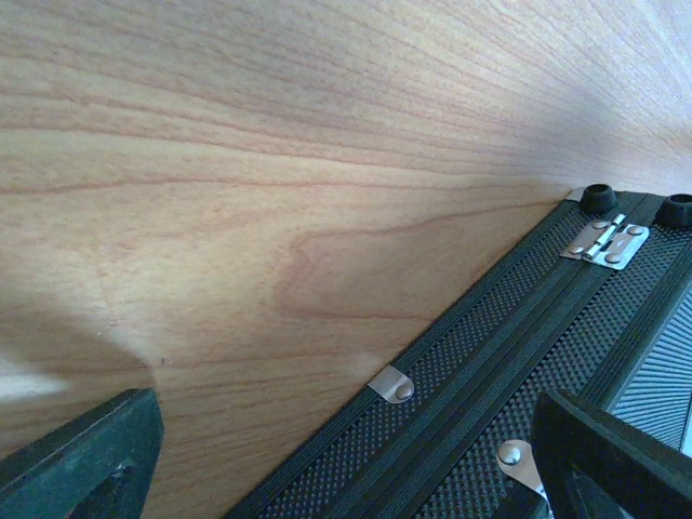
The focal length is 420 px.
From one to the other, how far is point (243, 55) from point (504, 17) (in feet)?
0.328

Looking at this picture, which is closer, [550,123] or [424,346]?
[424,346]

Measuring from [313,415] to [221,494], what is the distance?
0.034 metres

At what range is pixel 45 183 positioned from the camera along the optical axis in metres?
0.075

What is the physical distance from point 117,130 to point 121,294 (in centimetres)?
3.3

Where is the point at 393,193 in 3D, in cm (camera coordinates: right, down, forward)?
(1.6, -2.1, 13.1)

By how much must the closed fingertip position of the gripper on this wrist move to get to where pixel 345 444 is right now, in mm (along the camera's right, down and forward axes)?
(0, 20, 31)

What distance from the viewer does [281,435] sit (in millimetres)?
127

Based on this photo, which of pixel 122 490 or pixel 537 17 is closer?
pixel 122 490

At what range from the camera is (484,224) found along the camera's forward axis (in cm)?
16.8

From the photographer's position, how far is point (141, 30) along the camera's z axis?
0.078m

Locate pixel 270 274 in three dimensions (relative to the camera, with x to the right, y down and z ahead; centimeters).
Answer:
(-1.8, 0.3, 11.0)

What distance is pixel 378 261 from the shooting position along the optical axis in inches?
5.30

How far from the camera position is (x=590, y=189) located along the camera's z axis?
18.7 centimetres

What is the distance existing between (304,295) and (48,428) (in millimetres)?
65

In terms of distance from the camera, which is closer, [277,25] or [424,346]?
[277,25]

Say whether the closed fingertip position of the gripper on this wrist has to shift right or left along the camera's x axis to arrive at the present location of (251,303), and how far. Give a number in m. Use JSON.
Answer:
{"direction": "left", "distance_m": 0.024}

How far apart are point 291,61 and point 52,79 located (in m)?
0.049

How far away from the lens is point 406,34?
0.118 meters

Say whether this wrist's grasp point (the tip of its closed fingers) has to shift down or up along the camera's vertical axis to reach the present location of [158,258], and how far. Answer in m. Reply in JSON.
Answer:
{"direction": "up", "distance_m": 0.035}

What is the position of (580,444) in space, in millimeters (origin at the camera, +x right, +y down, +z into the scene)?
(44, 33, 76)

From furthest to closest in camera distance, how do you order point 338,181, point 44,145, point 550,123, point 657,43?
point 657,43, point 550,123, point 338,181, point 44,145

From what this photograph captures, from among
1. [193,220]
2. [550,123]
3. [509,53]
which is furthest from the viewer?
[550,123]

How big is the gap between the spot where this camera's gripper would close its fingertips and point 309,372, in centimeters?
3.4

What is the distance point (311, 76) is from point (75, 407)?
0.091 metres

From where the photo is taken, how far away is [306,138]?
0.107m

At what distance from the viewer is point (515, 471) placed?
0.105 metres
